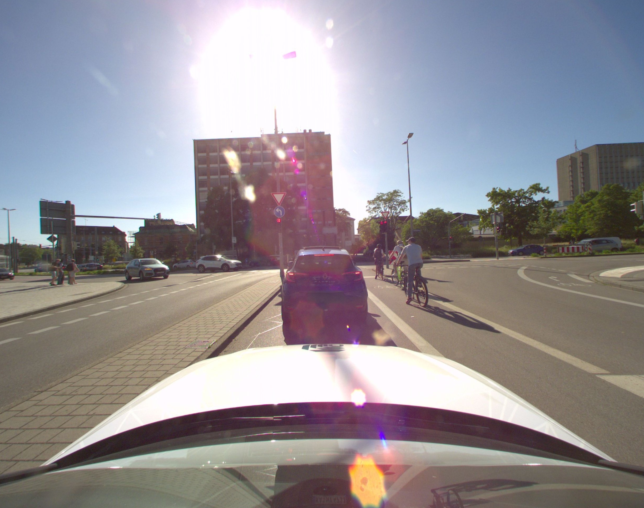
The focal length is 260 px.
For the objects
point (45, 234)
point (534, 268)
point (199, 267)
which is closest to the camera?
point (534, 268)

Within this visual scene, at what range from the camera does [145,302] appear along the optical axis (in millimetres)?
8683

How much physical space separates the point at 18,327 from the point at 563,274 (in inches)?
764

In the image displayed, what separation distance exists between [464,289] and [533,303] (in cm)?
242

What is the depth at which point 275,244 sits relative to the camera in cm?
5281

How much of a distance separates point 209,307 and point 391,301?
4935 millimetres

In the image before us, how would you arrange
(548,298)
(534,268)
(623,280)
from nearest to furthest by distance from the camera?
(548,298), (623,280), (534,268)

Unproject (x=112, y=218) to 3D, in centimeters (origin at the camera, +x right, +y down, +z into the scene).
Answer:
(-1838, -307, 2202)

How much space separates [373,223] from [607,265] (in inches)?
2347

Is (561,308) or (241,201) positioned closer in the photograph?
(561,308)

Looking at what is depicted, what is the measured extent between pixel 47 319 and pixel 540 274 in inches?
731

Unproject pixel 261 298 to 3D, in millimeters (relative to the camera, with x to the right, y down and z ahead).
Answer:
(-1789, 1287, 7490)

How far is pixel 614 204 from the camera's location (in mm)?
45794

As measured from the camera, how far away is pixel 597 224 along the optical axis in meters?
49.8

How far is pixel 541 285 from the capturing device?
9.57m

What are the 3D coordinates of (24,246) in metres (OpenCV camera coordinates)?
(-64.00, -1.64, 53.97)

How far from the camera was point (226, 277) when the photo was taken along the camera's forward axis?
17433 millimetres

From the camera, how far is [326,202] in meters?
79.6

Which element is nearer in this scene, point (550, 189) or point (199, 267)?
point (199, 267)

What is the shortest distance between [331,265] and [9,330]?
24.7ft

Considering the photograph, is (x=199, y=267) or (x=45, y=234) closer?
(x=45, y=234)

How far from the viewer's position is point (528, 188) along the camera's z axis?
46327 millimetres

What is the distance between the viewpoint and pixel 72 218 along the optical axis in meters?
19.4
